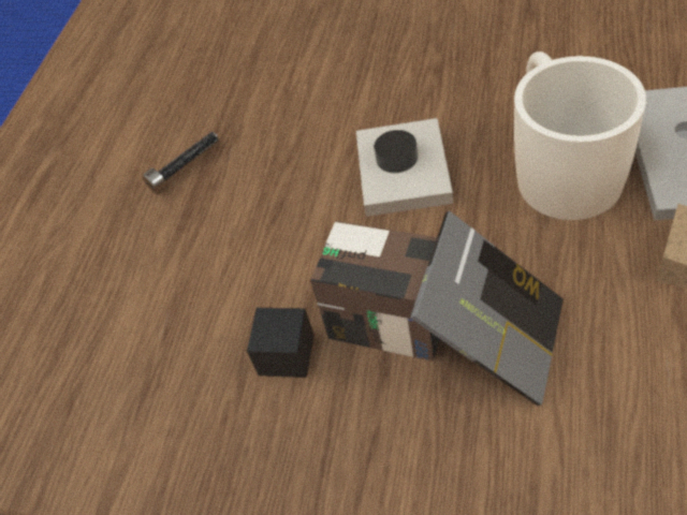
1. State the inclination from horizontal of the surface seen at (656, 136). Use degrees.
0
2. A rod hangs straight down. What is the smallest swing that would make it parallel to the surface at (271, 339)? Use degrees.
90
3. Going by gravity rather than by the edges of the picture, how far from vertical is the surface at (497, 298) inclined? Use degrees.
46
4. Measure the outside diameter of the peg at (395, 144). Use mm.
31
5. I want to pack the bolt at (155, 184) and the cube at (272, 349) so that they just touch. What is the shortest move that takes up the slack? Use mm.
157
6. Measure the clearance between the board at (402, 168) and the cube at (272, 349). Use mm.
101
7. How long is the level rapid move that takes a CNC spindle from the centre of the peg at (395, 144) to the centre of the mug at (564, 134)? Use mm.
121
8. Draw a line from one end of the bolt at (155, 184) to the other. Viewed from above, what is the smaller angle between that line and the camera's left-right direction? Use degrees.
45
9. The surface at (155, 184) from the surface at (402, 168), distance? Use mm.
184
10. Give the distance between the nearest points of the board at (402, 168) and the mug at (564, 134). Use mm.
45
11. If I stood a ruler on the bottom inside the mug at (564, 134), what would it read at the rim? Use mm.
73
